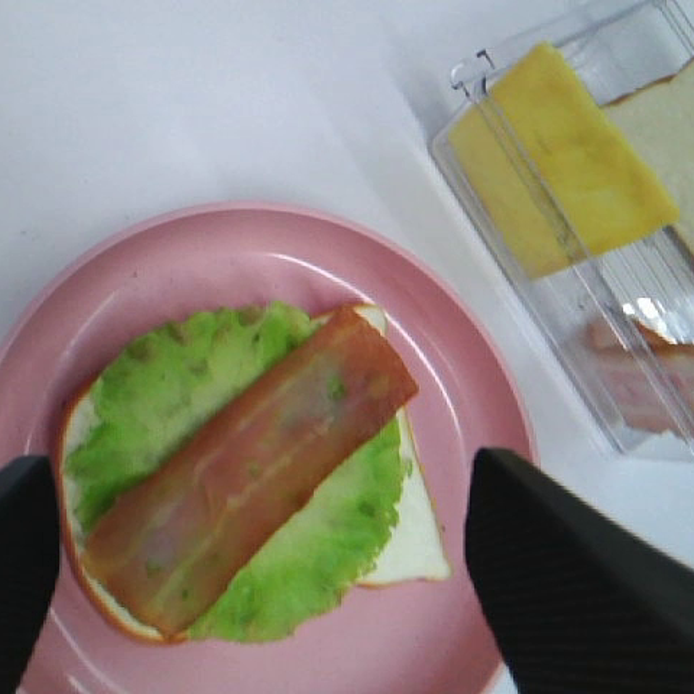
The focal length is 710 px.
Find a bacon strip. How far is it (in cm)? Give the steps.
Pixel: (168, 548)
Endpoints: (118, 599), (376, 332)
Size in pixels = √((376 - 118)² + (599 - 332)²) = 371 px
Physical size ≈ 12.4 cm
Depth = focal length × physical size / size in pixels = 710 × 12.4 / 371 = 23.7 cm
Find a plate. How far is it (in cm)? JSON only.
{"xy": [409, 636], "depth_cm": 27.2}
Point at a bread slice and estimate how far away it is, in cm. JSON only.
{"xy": [673, 122], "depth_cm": 34.0}
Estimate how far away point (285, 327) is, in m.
0.26
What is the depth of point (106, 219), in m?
0.28
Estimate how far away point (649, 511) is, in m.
0.33
